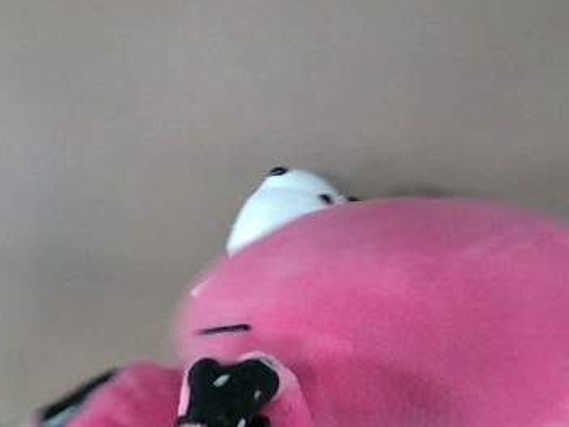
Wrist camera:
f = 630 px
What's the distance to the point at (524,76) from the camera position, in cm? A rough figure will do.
50 centimetres
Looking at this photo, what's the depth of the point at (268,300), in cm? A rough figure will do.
19 centimetres
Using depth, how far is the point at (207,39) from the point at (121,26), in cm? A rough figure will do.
13 centimetres
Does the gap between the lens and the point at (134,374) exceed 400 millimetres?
No
